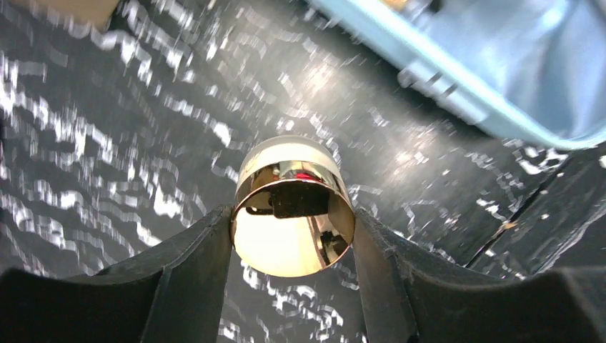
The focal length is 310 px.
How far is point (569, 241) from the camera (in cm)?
37.1
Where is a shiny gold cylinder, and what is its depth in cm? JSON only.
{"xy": [293, 218], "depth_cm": 13.3}
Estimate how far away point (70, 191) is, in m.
0.416
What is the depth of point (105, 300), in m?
0.048
